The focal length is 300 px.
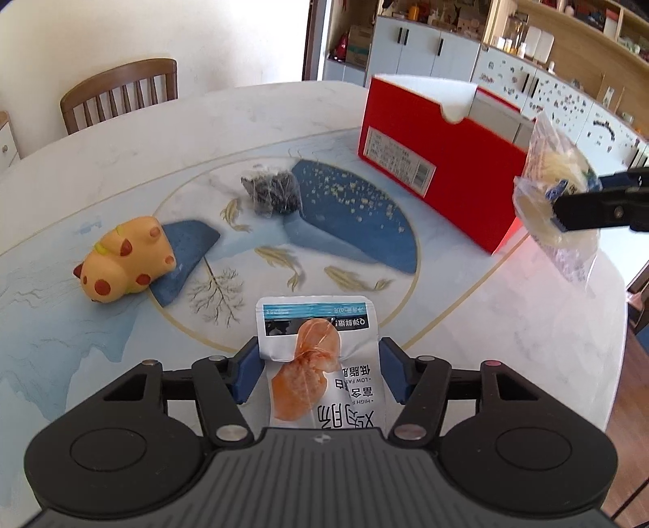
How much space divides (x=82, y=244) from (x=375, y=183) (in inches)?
12.39

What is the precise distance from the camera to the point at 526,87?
130.1cm

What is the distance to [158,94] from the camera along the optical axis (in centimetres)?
88.7

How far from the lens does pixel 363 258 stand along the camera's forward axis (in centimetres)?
24.8

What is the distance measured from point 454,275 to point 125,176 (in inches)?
14.70

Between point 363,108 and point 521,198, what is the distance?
464 millimetres

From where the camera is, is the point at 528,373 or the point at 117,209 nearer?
the point at 528,373

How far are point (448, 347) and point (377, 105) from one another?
261 mm

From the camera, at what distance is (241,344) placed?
0.610 ft

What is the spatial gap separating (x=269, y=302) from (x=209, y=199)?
0.175 meters

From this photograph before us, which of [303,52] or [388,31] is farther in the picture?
[388,31]

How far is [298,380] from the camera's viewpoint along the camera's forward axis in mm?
142

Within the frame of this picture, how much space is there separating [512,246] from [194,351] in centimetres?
32.3

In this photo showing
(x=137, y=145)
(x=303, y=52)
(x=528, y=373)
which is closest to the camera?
(x=528, y=373)

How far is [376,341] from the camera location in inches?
6.43

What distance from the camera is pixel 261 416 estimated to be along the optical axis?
15.5cm

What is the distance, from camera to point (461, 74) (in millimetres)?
1618

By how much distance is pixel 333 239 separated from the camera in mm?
259

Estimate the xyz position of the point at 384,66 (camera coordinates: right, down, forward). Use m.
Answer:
(0.526, -1.729, 2.095)

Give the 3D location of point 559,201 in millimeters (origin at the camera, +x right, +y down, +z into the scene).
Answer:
(119, -36, 115)

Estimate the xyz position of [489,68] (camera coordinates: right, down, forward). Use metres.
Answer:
(1.101, -1.333, 1.438)

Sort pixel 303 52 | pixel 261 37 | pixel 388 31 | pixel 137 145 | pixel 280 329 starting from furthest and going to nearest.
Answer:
1. pixel 388 31
2. pixel 303 52
3. pixel 261 37
4. pixel 137 145
5. pixel 280 329
